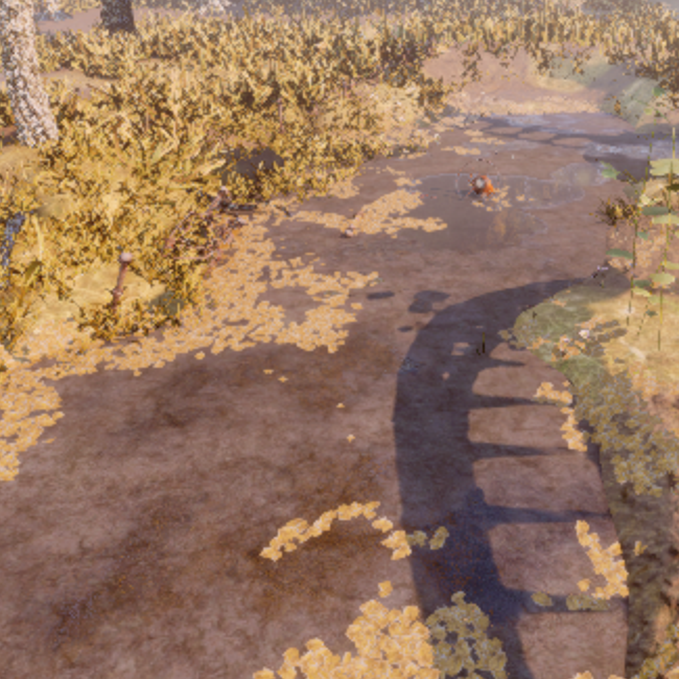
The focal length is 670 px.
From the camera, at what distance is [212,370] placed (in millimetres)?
9228

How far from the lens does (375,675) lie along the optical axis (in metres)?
5.36

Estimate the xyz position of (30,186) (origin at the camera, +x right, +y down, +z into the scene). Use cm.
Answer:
(-553, -290, 1311)

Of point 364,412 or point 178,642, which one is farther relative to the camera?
point 364,412

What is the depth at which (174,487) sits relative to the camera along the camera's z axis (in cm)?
738

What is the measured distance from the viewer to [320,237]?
13.1m

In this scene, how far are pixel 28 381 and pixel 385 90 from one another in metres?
16.7

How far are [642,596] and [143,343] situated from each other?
7.11 m

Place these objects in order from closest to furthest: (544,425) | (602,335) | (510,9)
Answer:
(544,425), (602,335), (510,9)

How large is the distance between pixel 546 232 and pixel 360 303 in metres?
4.53

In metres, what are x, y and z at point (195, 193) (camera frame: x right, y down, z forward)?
(-2.85, -3.07, 14.07)

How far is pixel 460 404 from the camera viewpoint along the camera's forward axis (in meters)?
8.08

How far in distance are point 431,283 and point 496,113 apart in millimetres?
14260

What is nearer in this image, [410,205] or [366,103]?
[410,205]

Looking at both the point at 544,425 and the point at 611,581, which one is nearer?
the point at 611,581

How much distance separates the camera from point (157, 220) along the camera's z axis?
12.6 m

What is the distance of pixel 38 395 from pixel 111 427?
1.32m

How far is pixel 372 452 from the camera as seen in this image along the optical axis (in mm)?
7507

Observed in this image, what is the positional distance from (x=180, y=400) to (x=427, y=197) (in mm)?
8247

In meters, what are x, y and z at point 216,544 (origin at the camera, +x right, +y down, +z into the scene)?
(-1.03, 1.78, 6.67)

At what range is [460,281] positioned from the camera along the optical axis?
1097cm

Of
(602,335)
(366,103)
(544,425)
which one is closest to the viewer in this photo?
(544,425)

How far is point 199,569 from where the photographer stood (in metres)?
6.45
